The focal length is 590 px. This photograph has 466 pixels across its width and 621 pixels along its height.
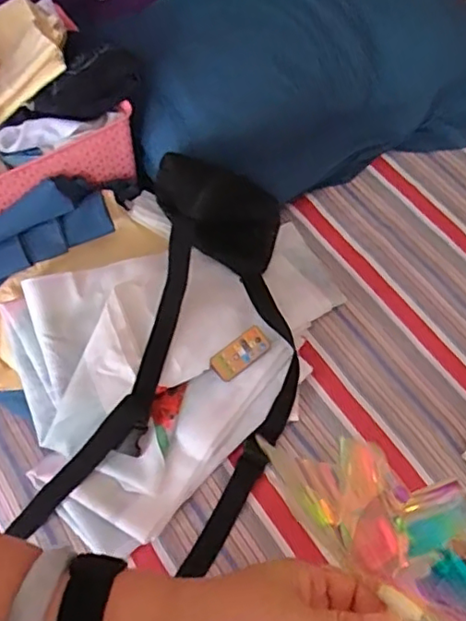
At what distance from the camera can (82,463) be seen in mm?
757

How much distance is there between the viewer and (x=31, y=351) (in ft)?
2.522

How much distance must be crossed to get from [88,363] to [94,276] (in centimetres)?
12.6

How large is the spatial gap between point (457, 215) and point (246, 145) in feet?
1.204

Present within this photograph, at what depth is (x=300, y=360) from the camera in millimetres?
812

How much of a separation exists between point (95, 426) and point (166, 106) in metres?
0.439

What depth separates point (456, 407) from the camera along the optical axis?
0.824 meters

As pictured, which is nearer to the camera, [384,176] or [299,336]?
[299,336]

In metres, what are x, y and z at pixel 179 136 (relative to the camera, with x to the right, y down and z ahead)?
(-0.075, -0.249, 0.861)

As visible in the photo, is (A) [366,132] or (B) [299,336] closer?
(B) [299,336]

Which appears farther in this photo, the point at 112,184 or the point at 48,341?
the point at 112,184

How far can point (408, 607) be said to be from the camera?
308 millimetres

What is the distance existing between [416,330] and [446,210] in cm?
22.2

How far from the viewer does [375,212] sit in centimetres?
97.8

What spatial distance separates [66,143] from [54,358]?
0.275m

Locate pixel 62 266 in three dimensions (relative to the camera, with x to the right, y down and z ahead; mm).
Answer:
(-225, -58, 810)

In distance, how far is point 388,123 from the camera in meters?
0.991

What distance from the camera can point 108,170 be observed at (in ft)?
2.834

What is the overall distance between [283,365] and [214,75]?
1.398 ft

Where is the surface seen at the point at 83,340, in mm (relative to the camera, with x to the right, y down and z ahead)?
(-192, 40, 784)

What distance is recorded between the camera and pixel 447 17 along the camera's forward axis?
1000mm

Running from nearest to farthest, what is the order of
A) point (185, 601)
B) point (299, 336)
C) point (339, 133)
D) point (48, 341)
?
point (185, 601)
point (48, 341)
point (299, 336)
point (339, 133)

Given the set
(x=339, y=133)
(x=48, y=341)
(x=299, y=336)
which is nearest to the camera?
(x=48, y=341)
